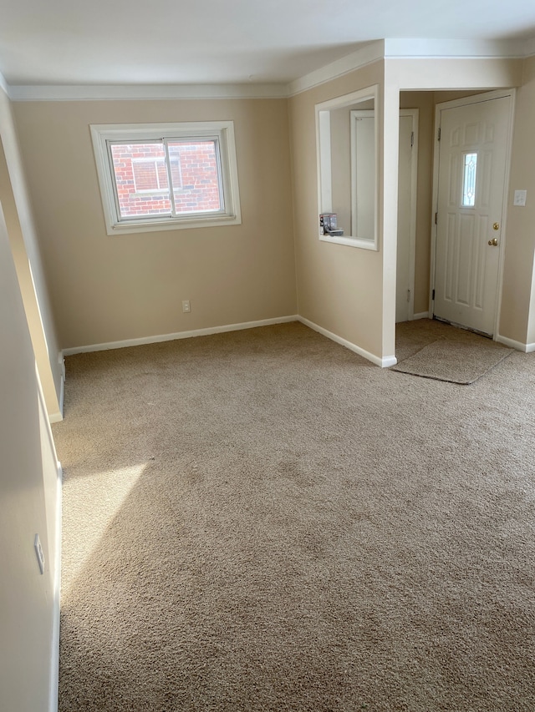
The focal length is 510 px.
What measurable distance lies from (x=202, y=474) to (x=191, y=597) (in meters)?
0.92

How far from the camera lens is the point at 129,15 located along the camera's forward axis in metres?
2.72

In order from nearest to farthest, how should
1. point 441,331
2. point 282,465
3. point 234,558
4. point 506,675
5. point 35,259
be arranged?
1. point 506,675
2. point 234,558
3. point 282,465
4. point 35,259
5. point 441,331

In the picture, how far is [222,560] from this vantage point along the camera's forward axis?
2.23m

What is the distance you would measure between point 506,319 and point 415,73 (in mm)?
2187

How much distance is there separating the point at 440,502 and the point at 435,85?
3.01 m

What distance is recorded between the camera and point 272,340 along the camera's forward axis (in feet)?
17.1

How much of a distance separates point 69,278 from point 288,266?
228cm

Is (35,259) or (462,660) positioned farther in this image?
(35,259)

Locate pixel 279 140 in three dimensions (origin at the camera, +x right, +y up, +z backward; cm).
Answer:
(13, 223, -526)

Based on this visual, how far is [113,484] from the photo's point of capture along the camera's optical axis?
113 inches

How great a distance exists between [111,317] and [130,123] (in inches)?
72.8

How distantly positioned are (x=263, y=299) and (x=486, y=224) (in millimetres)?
2351

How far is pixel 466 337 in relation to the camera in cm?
485

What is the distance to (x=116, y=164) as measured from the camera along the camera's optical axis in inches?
194

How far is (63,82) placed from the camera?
4281 mm

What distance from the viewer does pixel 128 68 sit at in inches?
155

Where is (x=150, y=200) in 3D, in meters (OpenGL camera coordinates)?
(-1.18, 1.56, -5.10)

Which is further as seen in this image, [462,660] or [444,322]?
[444,322]

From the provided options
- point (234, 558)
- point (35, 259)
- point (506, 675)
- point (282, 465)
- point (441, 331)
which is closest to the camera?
point (506, 675)

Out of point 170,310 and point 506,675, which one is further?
point 170,310

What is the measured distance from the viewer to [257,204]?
5.36 metres

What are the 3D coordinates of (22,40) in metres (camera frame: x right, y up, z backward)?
(-1.46, 1.88, -3.03)
